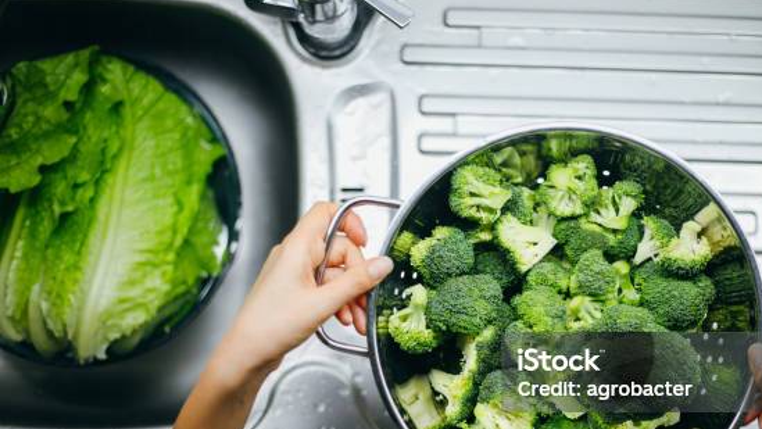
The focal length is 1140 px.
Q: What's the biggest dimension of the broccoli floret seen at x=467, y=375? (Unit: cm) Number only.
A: 7.3
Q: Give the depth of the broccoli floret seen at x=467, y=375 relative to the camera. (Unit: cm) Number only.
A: 80.0
